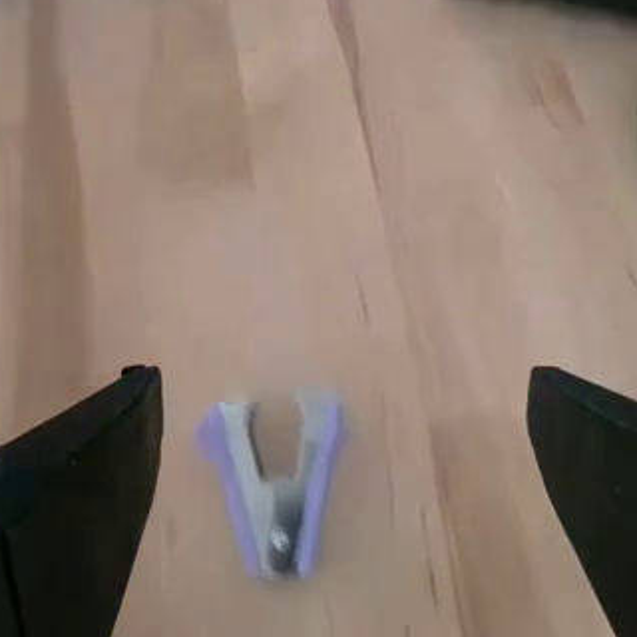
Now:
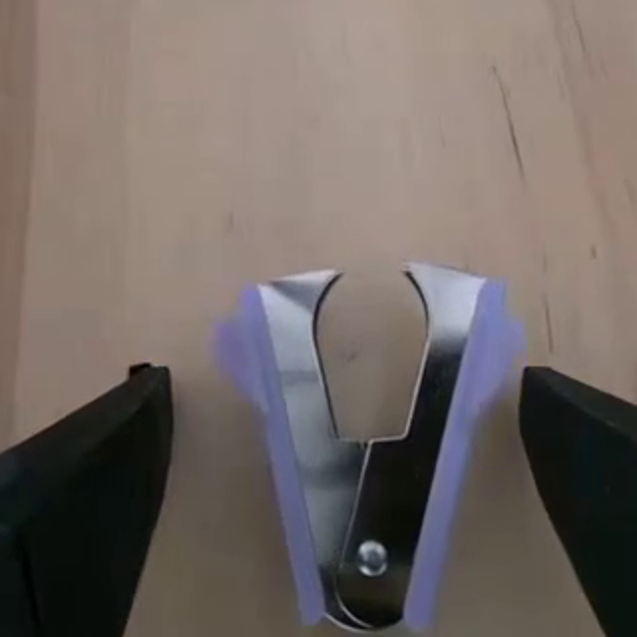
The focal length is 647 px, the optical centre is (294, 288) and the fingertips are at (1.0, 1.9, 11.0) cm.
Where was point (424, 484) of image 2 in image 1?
[303, 504]
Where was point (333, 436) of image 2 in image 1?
[260, 481]
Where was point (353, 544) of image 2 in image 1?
[271, 534]
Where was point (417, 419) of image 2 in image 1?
[302, 472]
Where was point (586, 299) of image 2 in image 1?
[403, 393]
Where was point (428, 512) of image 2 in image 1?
[305, 518]
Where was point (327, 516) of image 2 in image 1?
[257, 521]
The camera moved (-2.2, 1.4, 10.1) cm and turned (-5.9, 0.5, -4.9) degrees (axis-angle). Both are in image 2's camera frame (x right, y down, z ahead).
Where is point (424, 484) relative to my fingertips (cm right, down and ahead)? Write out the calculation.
Match in image 1: (303, 504)
Lens distortion: small
With the camera's turn undone = (303, 504) rotated by (5.9, -0.5, 4.9) degrees = (282, 432)
Shift in x = 282 - 424 = -142 px
Pixels from centre = 282 - 294 = -12 px
Depth = (focal length · move right - pixels from centre · move ahead) / shift = (647 · (-2.2) - (-12) · 10.1) / (-142) = (-1423.4 - (-121.2)) / (-142) = -1302.2 / (-142) = 9.2 cm
Right of the camera = (x - centre x) · depth / focal length = (424 - 294) · 9.2 / 647 = 1.8 cm
Down from the camera = (y - centre y) · depth / focal length = (484 - 288) · 9.2 / 647 = 2.8 cm
Offset = (right, down, depth) - fingertips = (1.8, 2.8, 9.2) - (1.0, 1.9, 11.0) = (0.8, 0.9, -1.8) cm
If I closed now, would that point be between the fingertips? yes
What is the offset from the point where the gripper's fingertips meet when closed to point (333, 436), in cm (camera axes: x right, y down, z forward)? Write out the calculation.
Match in image 1: (260, 481)
Lens distortion: small
With the camera's turn undone = (260, 481) rotated by (5.9, -0.5, 4.9) degrees = (242, 407)
Shift in x = 242 - 333 = -91 px
Pixels from centre = 242 - 294 = -52 px
Depth = (focal length · move right - pixels from centre · move ahead) / shift = (647 · (-2.2) - (-52) · 10.1) / (-91) = (-1423.4 - (-525.2)) / (-91) = -898.2 / (-91) = 9.9 cm
Right of the camera = (x - centre x) · depth / focal length = (333 - 294) · 9.9 / 647 = 0.6 cm
Down from the camera = (y - centre y) · depth / focal length = (436 - 288) · 9.9 / 647 = 2.3 cm
Offset = (right, down, depth) - fingertips = (0.6, 2.3, 9.9) - (1.0, 1.9, 11.0) = (-0.4, 0.4, -1.1) cm
If I closed now, would that point be between the fingertips? yes
